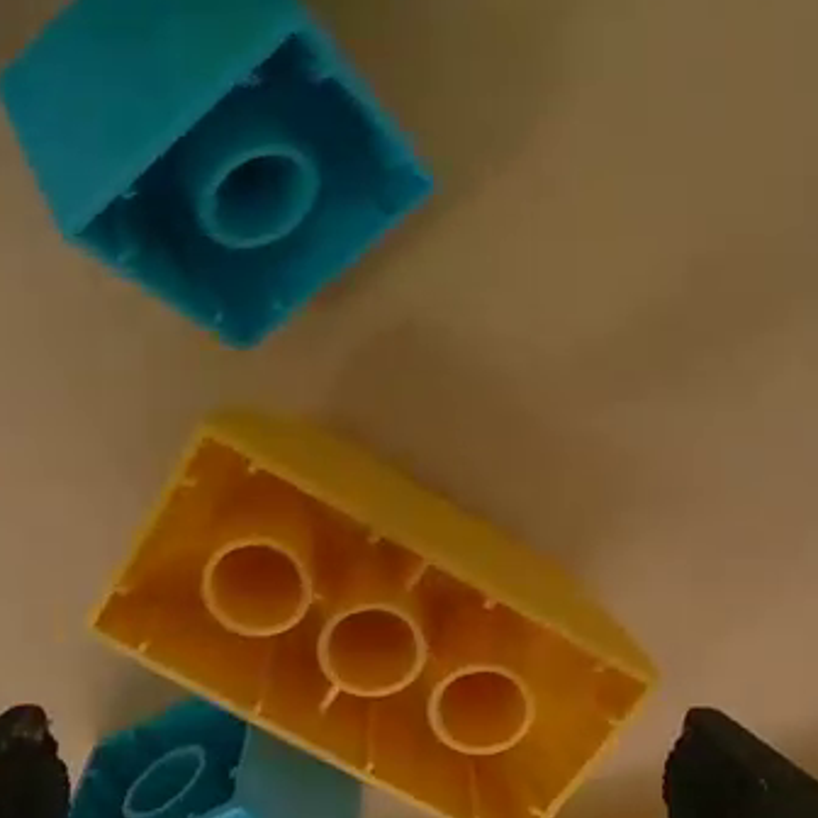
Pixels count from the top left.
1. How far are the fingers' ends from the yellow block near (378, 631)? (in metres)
0.024
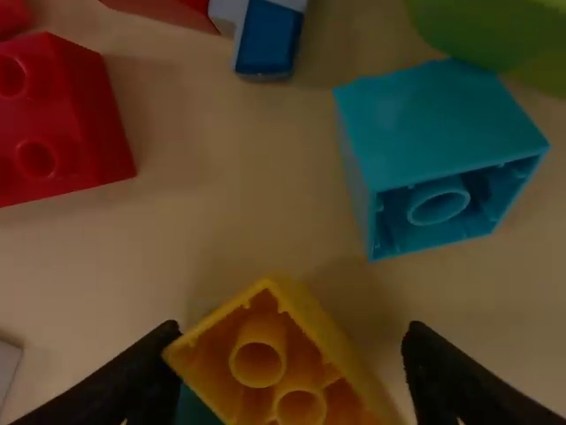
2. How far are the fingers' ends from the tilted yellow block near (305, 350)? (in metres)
0.008
